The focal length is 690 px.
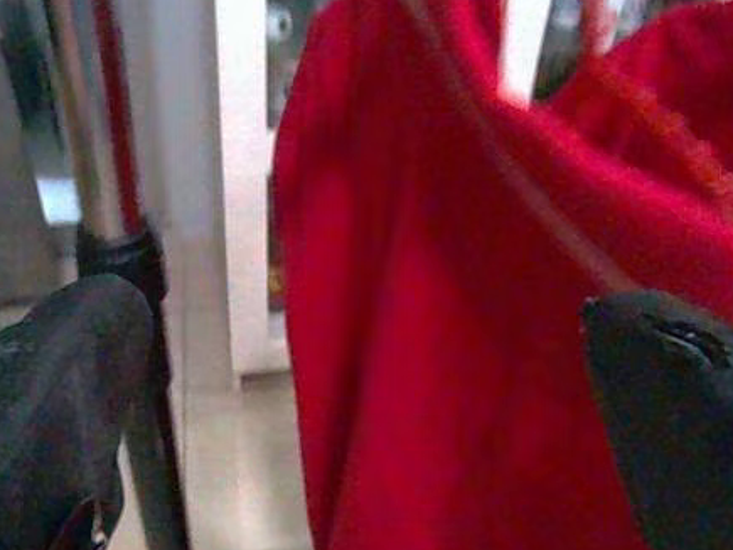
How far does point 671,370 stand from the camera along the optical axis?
0.079 meters

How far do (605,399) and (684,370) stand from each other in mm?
21

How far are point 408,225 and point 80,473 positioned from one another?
0.633 ft

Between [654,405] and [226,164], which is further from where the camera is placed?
[226,164]

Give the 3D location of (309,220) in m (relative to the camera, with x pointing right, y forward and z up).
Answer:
(-0.027, 0.317, 0.025)

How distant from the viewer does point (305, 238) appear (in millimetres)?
320

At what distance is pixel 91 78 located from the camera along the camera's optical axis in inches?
8.20

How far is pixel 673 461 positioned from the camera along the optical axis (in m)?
0.080

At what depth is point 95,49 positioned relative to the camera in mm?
204

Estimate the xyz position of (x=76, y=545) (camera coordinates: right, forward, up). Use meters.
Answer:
(-0.030, 0.069, -0.028)

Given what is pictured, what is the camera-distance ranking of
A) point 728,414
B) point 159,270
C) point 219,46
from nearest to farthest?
point 728,414
point 159,270
point 219,46

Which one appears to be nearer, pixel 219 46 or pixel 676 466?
pixel 676 466

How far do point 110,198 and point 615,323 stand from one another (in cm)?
19.1

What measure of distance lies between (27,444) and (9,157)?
3.600ft

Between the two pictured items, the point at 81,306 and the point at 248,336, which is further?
the point at 248,336

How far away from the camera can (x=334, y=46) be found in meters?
0.281

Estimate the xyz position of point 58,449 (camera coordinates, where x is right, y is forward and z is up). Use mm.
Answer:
(-30, 66, -17)

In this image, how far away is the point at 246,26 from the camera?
80.5 centimetres

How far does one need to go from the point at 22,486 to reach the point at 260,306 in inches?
38.61

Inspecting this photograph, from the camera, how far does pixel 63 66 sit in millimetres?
207

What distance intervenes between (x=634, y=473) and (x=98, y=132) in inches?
7.58

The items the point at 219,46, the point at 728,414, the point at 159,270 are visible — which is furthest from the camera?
the point at 219,46

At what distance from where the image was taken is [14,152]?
1.008 m
